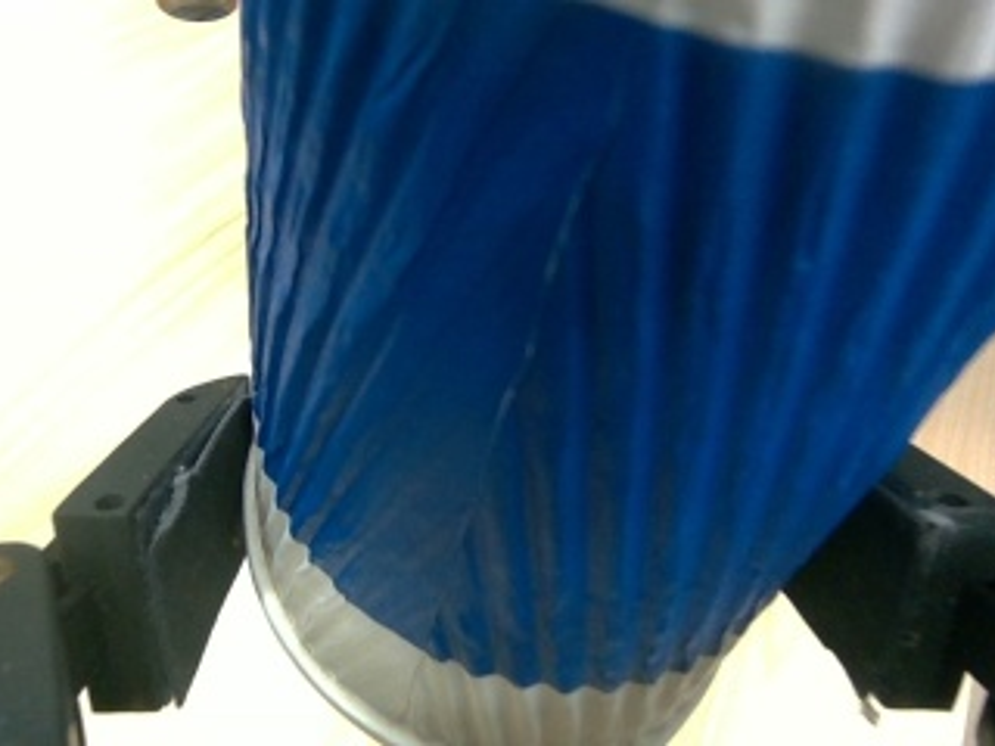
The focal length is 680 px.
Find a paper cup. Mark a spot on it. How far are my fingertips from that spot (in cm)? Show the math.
Where the fingertips would meet: pixel (487, 418), depth ~ 11.4 cm
Paper cup: pixel (654, 231), depth ~ 4.3 cm
Forward = object depth - fingertip depth = 4.3 - 11.4 = -7.1 cm
Right of the fingertips ~ 0.5 cm
Down from the fingertips ~ -1.7 cm
Distance = sqrt(forward**2 + right**2 + down**2) = sqrt((-7.1)**2 + 0.5**2 + (-1.7)**2) = 7.3 cm
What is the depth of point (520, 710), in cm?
7.5
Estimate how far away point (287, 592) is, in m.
0.083
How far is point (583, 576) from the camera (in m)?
0.063
